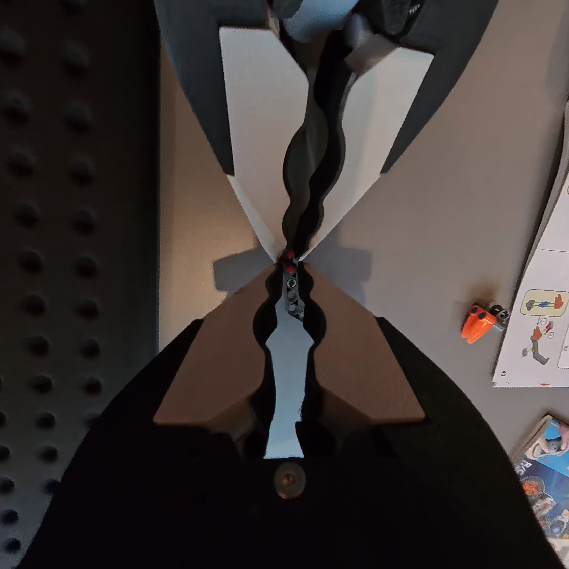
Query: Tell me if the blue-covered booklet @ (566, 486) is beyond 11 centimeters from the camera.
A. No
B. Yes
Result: B
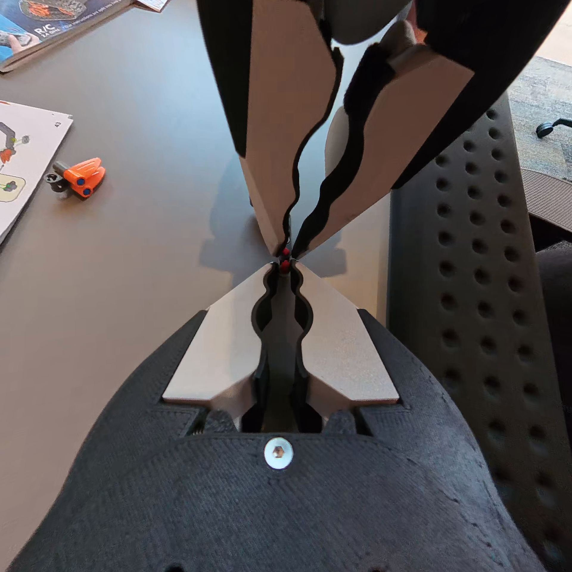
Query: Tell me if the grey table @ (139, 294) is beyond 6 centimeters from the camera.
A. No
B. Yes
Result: B
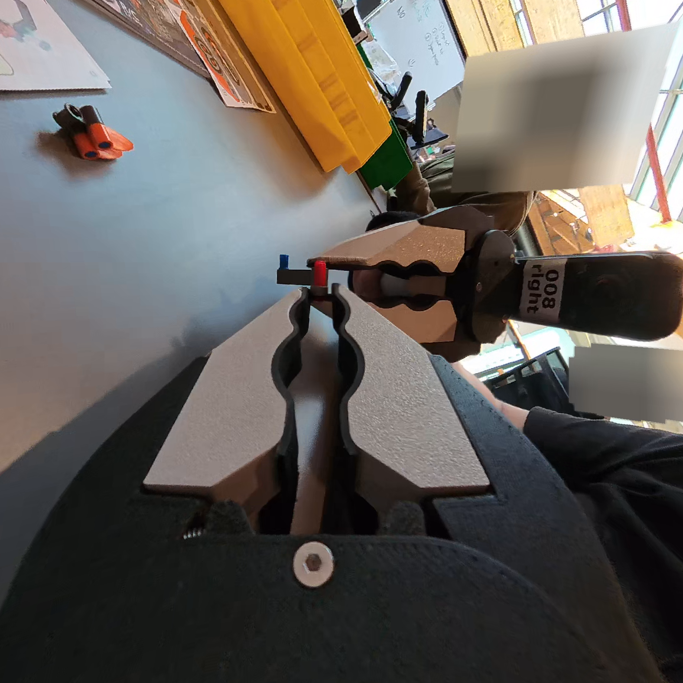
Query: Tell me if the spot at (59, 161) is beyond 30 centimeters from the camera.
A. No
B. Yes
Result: A
